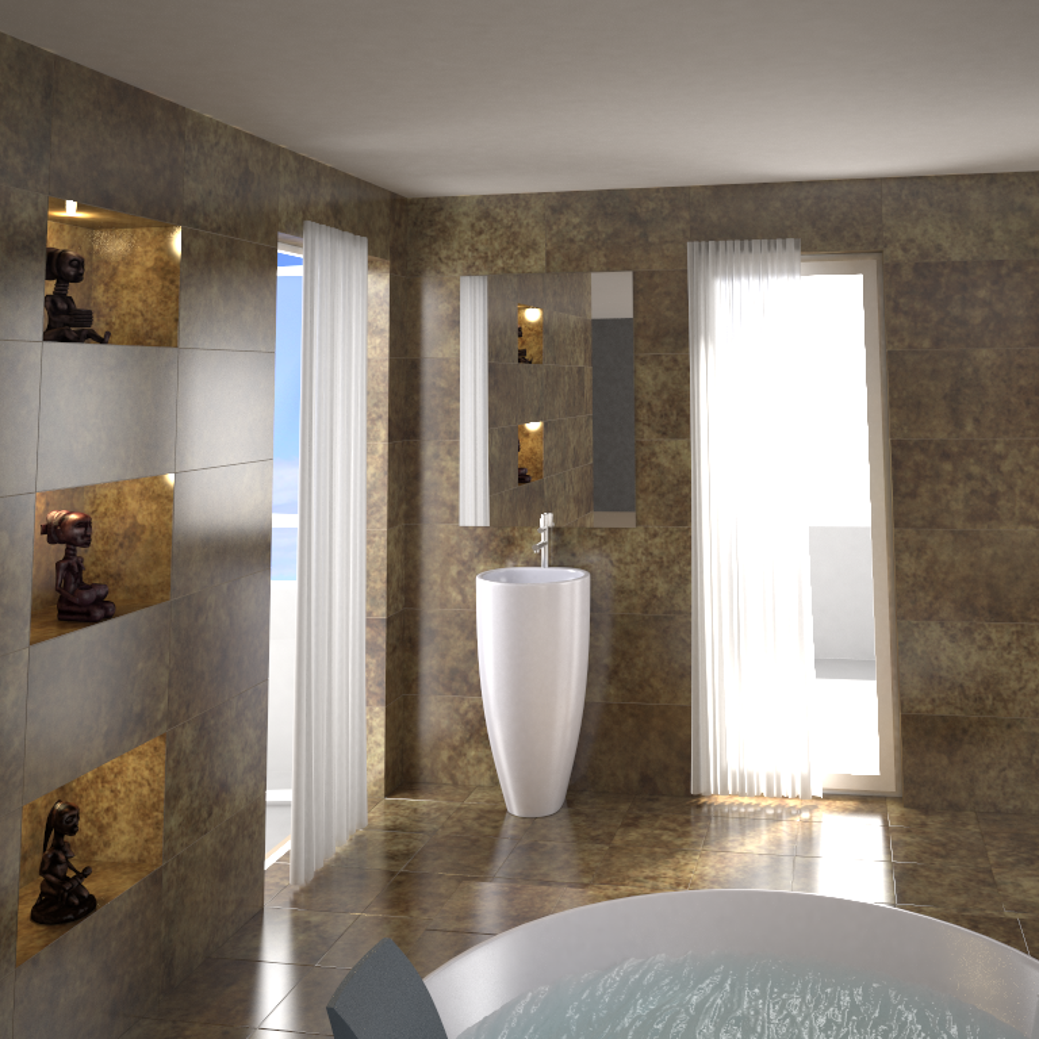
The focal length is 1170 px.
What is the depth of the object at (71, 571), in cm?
307.6
